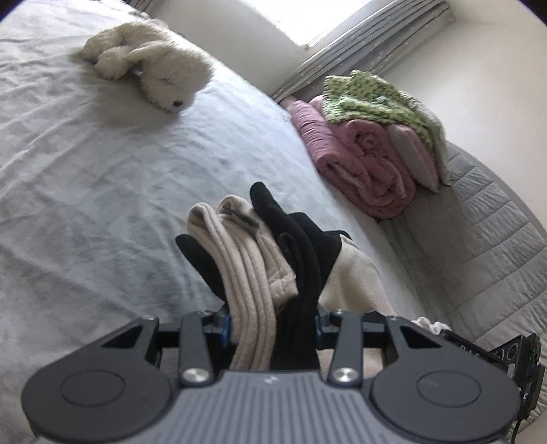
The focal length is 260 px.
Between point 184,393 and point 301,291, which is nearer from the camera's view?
point 184,393

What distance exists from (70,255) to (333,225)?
1.801ft

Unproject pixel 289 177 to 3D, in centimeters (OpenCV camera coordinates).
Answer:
(4.4, -15.0, 59.6)

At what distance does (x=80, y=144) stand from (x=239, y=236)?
0.214 metres

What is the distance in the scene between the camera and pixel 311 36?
73.12 inches

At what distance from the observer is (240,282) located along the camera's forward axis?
0.123 metres

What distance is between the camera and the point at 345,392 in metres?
0.055

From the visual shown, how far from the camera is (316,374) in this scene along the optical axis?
6.3cm

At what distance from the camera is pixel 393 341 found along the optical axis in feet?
0.248

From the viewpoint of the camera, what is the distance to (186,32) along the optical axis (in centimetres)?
159.2

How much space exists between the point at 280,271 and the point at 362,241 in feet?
2.090

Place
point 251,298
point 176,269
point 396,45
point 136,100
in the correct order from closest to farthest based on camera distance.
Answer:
point 251,298, point 176,269, point 136,100, point 396,45

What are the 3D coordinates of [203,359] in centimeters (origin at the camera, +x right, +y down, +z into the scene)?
(-2.0, 3.5, 6.9)

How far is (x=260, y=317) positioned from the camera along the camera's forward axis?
120mm

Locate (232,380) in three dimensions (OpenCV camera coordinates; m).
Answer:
(-0.010, 0.037, 0.060)

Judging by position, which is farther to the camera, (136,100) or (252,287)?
(136,100)

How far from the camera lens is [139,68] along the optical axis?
0.327 metres

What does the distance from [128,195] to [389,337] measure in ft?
0.786

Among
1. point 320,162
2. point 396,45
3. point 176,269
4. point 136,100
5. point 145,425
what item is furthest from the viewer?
point 396,45

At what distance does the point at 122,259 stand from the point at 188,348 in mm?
140

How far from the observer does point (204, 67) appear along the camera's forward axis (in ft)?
1.148

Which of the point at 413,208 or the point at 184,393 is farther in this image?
the point at 413,208

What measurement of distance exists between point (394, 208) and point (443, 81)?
53.33 inches
